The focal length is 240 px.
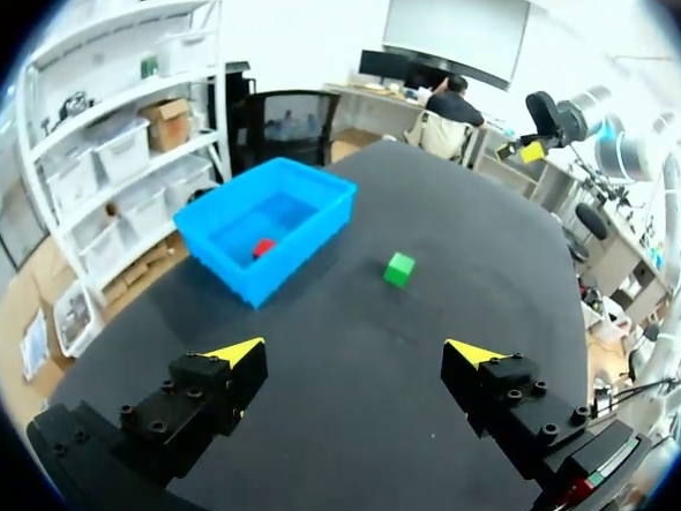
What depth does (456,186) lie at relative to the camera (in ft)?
1.925

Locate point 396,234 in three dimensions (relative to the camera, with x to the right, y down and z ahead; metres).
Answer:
(0.095, -0.035, 0.405)

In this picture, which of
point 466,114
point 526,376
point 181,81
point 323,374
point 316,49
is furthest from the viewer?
point 316,49

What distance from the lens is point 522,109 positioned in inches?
76.44

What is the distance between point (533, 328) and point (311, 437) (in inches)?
14.01

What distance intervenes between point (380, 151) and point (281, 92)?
574mm

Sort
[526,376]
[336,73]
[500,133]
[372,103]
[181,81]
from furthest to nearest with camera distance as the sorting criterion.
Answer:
[372,103], [336,73], [500,133], [181,81], [526,376]

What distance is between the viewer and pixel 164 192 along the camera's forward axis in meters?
1.072

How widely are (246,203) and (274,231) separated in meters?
0.076

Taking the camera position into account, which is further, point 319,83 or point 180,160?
point 319,83

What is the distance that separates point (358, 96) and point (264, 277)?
11.317 ft

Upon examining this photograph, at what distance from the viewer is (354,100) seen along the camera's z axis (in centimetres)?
290.6

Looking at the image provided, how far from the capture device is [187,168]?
1.228 meters

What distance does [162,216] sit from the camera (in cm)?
111.3

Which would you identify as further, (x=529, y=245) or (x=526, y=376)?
(x=529, y=245)

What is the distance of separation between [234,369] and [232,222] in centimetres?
34.1

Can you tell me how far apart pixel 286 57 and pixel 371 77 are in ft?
4.336

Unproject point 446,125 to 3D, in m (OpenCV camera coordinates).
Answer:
(0.821, -1.035, 1.595)

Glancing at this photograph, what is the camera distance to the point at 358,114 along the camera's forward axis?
304.1 cm

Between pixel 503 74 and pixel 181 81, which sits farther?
pixel 503 74

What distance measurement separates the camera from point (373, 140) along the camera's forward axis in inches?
115.32

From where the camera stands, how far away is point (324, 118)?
41.30 inches

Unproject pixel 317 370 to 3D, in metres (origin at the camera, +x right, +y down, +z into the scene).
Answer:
(-0.025, 0.120, 0.232)
